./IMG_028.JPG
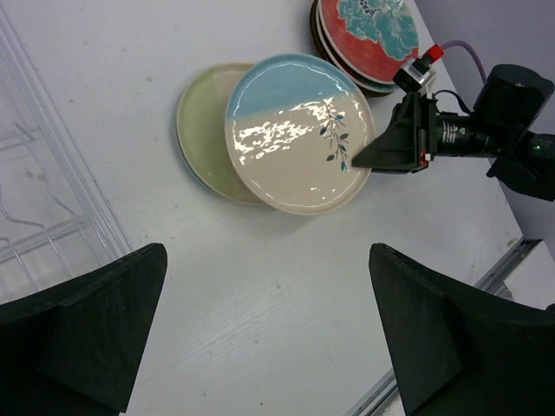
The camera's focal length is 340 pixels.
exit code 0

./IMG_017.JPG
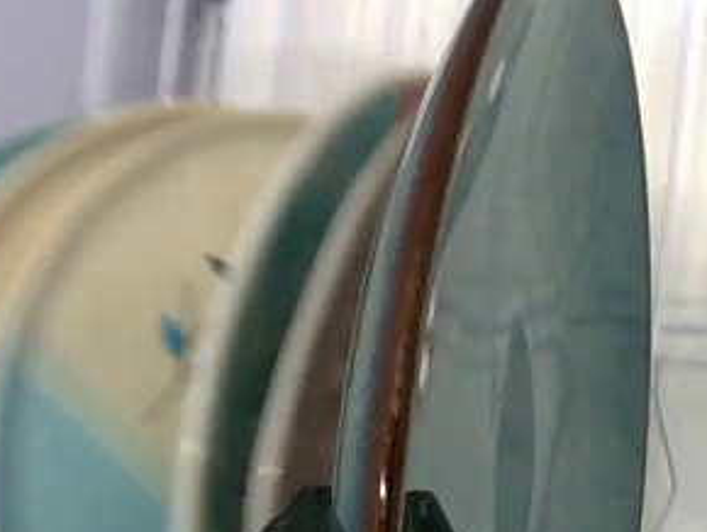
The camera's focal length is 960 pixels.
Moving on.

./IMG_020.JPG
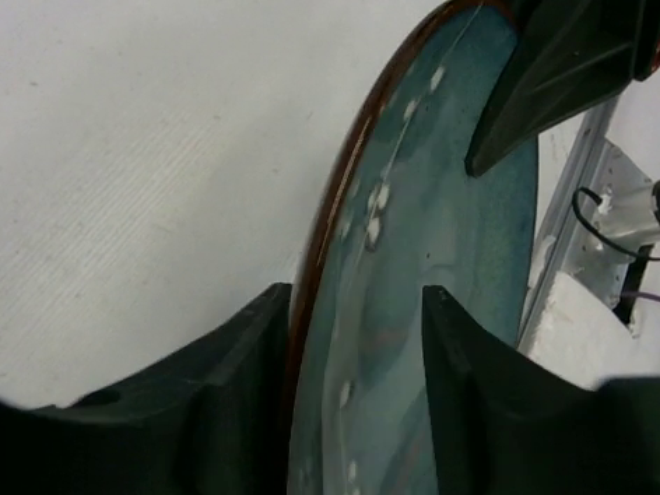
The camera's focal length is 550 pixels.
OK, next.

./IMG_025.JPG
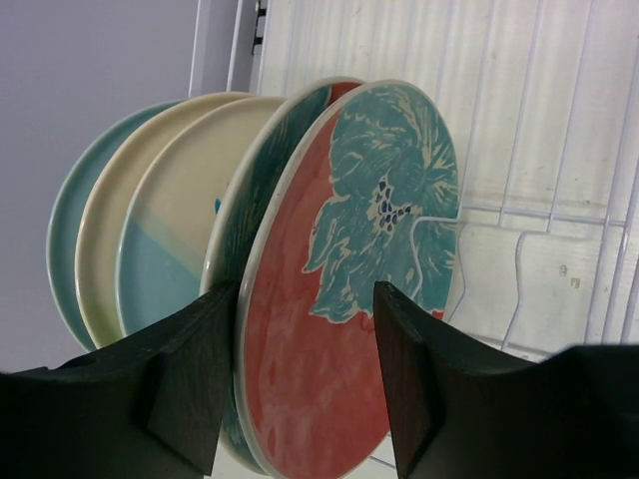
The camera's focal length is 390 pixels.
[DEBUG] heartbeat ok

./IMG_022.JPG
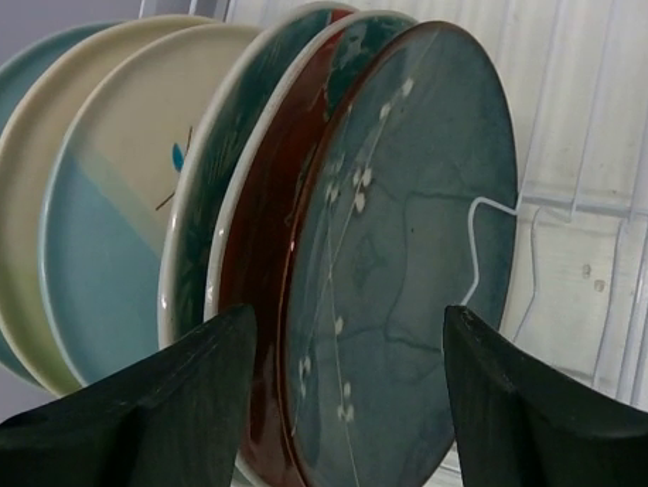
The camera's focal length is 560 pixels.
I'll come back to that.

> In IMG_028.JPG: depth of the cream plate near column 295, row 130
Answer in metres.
About 0.441m.
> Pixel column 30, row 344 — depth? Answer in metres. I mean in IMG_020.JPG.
About 0.370m.
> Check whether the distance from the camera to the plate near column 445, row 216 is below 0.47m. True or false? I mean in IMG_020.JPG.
True.
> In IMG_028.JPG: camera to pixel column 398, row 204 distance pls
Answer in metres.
About 0.596m.
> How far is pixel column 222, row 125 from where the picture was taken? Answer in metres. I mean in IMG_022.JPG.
About 0.174m.
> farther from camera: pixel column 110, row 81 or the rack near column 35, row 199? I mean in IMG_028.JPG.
Pixel column 110, row 81.
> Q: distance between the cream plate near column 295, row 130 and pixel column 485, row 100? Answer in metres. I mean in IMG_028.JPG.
About 0.234m.
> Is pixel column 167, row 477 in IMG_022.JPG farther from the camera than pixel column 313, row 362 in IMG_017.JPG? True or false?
False.
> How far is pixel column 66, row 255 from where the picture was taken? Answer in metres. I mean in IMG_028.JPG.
About 0.364m.
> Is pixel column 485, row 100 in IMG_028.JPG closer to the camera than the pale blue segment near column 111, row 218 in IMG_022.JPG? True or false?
False.
